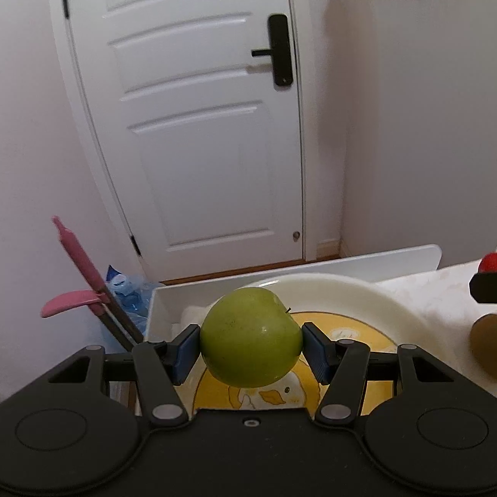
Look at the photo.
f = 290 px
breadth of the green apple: 4.8 centimetres
